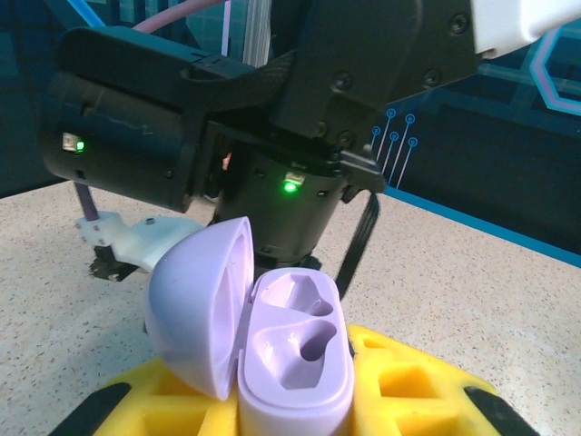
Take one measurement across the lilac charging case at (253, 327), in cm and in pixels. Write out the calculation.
True size ≈ 4.3 cm
Opposite edges: (168, 252), (350, 412)
Apparent size = √((350 - 168)² + (412 - 252)²) = 242 px
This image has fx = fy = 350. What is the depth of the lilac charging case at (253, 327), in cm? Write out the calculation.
Depth = focal length × true size / apparent size = 350 × 4.3 / 242 = 6.2 cm
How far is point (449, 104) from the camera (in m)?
0.604
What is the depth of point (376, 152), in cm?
70.0
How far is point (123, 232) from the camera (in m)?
0.215
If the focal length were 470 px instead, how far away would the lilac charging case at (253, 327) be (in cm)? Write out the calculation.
Depth = focal length × true size / apparent size = 470 × 4.3 / 242 = 8.4 cm
